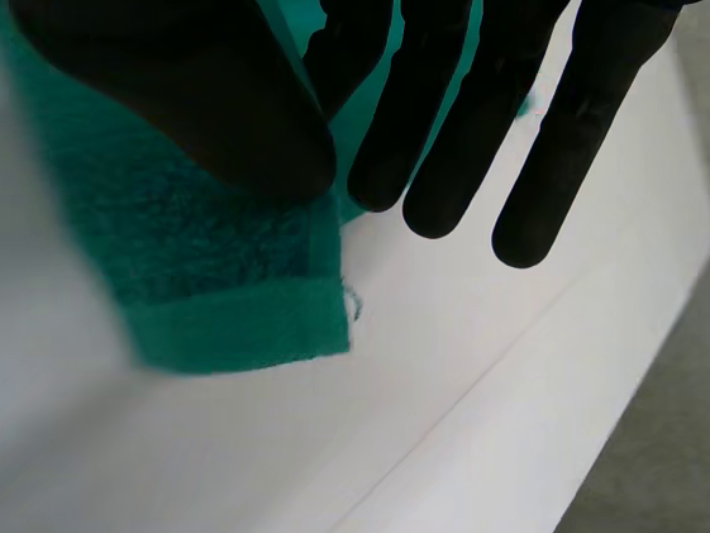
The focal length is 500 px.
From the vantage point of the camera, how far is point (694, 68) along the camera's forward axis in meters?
0.581

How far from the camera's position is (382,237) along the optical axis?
0.839 feet

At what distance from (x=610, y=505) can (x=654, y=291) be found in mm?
720

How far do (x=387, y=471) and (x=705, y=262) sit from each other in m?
0.539

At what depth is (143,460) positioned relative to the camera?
179 mm

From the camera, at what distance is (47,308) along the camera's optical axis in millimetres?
165

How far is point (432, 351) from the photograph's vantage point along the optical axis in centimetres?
27.2

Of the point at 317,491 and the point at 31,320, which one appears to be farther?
the point at 317,491

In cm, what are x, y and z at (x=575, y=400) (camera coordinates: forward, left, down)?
(36.4, -16.2, 9.9)

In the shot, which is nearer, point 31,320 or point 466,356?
point 31,320

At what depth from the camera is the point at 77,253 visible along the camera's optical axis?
17.0 centimetres

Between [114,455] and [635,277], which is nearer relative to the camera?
[114,455]

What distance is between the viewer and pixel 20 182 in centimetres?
16.2

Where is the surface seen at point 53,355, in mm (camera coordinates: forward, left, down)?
(165, 98, 29)

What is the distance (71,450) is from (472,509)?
214 mm

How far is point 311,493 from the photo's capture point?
0.220 meters

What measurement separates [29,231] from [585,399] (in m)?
0.367
